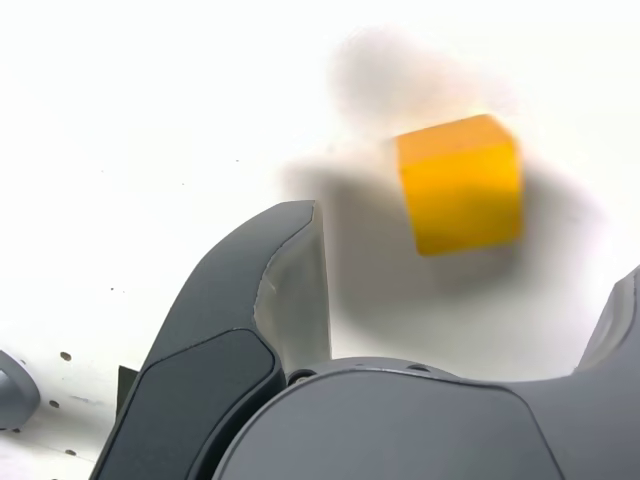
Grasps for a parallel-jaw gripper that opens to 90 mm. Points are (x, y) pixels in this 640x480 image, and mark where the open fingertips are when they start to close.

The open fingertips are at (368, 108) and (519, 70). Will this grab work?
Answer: No

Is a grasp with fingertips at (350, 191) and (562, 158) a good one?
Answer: Yes

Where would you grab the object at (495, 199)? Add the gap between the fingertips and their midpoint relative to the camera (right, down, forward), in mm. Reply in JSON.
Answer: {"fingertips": [[378, 190], [528, 159]], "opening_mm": 63, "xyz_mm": [58, -28, 168]}

